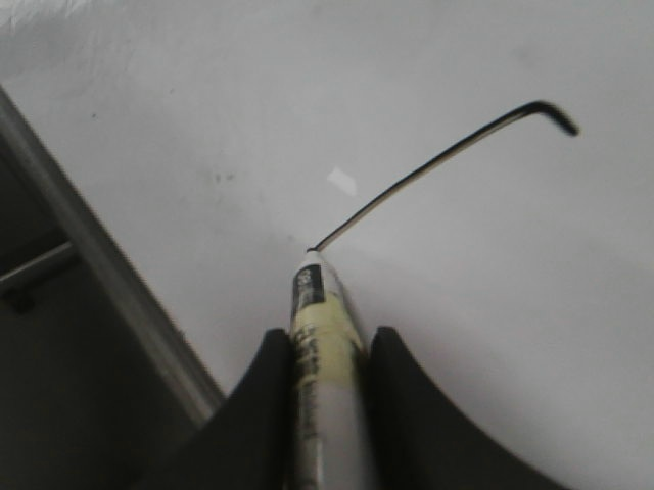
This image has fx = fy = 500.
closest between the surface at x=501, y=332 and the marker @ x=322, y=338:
marker @ x=322, y=338
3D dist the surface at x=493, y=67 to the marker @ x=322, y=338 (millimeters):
102
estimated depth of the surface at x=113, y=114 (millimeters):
247
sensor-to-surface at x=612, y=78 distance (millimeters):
137
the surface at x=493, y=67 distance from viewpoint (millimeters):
154
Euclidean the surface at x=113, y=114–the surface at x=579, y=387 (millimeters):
228
